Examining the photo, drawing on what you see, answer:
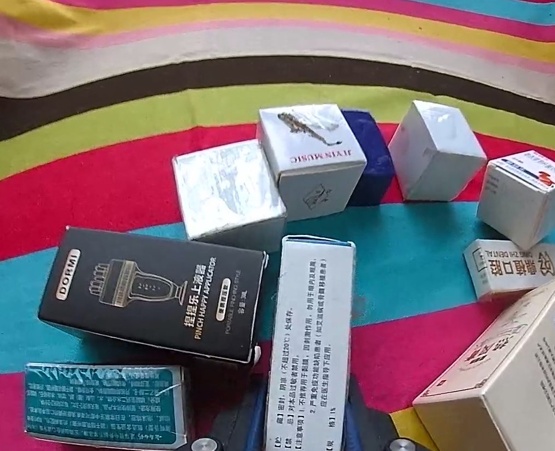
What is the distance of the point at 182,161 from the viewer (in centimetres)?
13.9

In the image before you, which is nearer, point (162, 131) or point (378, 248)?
point (378, 248)

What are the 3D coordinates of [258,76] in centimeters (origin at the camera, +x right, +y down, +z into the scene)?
(-1.5, -11.0, 23.0)

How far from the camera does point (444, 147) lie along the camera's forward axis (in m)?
0.147

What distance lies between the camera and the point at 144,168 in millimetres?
179

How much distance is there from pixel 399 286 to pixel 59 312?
0.490 feet

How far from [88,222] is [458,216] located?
210 millimetres

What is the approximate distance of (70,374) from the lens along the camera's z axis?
9.7cm

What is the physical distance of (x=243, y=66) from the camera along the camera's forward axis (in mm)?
237

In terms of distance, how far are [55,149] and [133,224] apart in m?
0.095

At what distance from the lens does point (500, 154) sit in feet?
0.735

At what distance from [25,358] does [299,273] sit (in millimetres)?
139

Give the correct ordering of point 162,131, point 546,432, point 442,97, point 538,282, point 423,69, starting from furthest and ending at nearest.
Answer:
point 423,69
point 442,97
point 162,131
point 538,282
point 546,432

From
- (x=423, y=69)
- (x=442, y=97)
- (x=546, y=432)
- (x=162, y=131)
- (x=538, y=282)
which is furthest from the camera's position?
(x=423, y=69)

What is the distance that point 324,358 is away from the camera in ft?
0.312

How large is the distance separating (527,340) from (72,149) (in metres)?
0.260

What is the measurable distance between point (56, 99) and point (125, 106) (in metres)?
0.073

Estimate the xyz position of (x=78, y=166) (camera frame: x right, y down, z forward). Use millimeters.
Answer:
(-121, -42, 179)

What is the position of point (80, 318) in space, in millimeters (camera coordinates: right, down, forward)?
(-68, 28, 98)

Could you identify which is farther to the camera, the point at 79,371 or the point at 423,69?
the point at 423,69

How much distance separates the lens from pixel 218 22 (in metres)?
0.277

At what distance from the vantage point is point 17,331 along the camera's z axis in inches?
5.01

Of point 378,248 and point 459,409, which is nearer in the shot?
point 459,409
